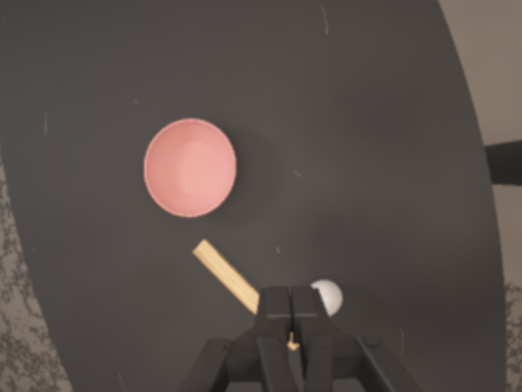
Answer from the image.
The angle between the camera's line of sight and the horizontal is 81°.
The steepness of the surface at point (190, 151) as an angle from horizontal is 1°.
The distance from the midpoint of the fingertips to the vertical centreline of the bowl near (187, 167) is 4.8 inches.
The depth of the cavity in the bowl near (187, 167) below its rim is 0.7 inches.
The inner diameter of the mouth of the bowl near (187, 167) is 3.5 inches.
